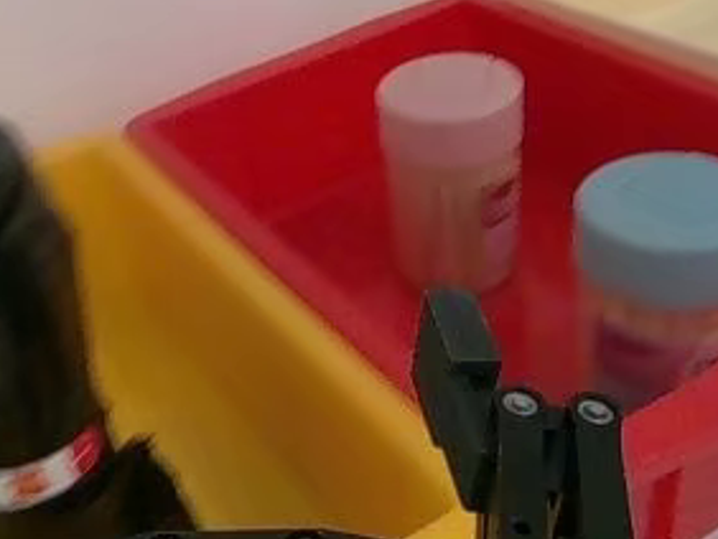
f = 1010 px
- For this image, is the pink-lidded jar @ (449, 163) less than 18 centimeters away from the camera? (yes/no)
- no
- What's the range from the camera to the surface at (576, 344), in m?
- 0.353 meters
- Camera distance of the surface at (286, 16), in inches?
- 19.8 inches
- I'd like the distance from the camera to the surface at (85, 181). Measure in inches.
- 14.3 inches
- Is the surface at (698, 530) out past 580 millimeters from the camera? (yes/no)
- no
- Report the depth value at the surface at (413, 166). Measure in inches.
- 12.9 inches
